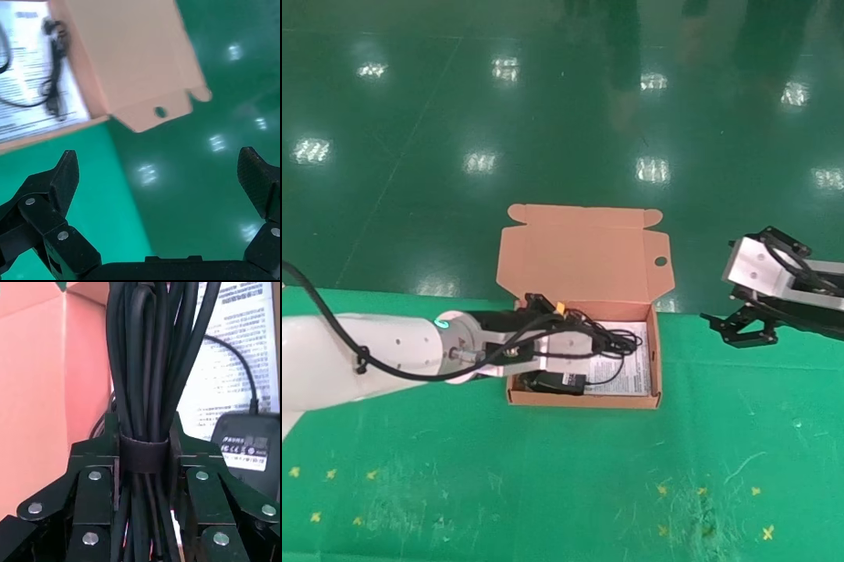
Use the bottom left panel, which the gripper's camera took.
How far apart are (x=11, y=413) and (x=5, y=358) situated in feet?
0.167

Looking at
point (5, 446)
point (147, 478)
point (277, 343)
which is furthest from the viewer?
point (5, 446)

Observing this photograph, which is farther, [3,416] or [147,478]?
[3,416]

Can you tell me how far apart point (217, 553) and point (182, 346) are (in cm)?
7.7

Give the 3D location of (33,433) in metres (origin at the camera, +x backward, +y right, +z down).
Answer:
(-0.330, -0.090, 0.010)

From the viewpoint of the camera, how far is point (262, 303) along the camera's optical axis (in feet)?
0.859

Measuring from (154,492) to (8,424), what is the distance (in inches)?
9.29

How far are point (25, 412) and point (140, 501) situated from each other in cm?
21.6

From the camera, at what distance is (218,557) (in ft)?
0.294

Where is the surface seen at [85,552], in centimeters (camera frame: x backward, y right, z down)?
(-8.9, -1.3, 2.9)

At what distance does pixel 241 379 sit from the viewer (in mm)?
270

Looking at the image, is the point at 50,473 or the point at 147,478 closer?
the point at 147,478

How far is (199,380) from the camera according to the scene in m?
0.287

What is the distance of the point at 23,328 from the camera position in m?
0.337

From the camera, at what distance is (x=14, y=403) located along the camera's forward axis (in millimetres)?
344

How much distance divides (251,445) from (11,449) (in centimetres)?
20.8

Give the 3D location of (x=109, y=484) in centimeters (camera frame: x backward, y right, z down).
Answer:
(-11.7, -0.9, 1.8)

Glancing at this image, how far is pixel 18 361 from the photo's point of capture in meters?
0.340

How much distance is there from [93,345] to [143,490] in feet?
0.672

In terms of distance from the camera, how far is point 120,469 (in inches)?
5.89

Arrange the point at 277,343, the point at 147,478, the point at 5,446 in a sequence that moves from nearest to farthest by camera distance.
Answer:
the point at 147,478 < the point at 277,343 < the point at 5,446

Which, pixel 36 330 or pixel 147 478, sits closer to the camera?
pixel 147 478

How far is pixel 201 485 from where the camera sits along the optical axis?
0.118m
